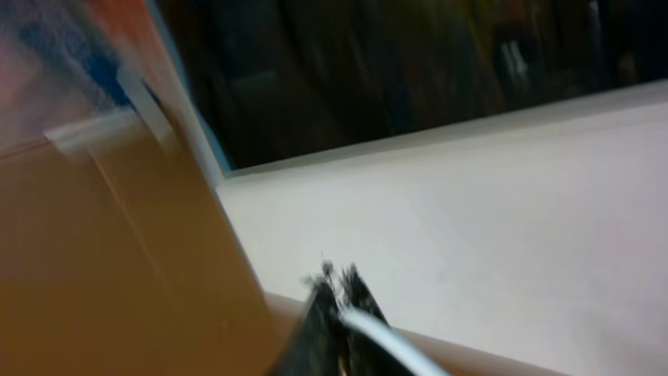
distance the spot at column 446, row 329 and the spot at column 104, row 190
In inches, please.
~30.7 inches
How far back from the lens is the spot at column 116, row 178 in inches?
~31.0 inches
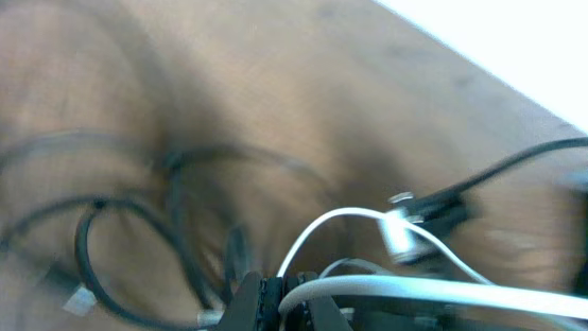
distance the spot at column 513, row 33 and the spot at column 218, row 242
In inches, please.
~21.4 inches
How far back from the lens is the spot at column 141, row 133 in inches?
~9.6 inches
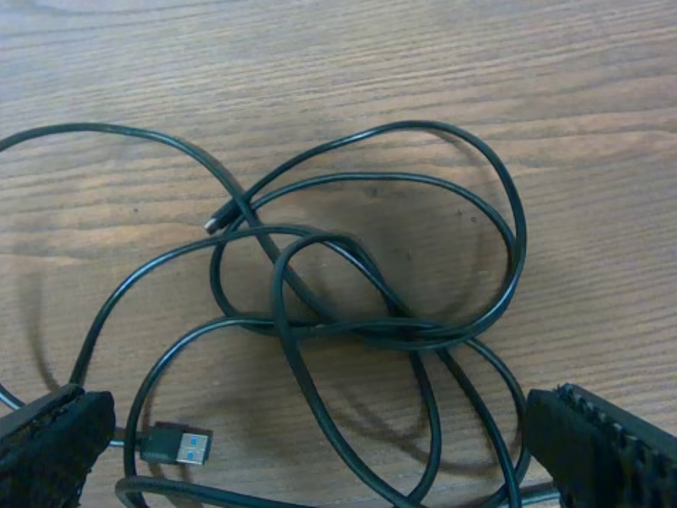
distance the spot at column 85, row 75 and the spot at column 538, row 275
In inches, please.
~12.9 inches
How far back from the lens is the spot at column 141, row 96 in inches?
~12.1 inches
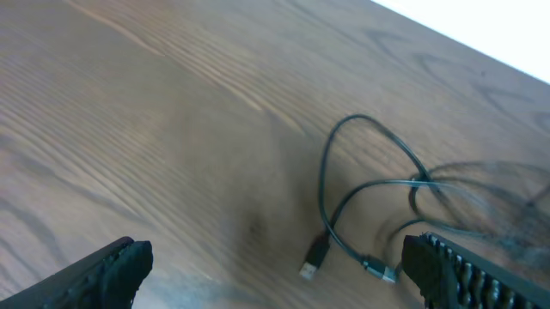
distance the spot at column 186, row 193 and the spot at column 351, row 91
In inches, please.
~10.3 inches
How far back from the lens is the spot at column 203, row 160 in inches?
~12.2 inches
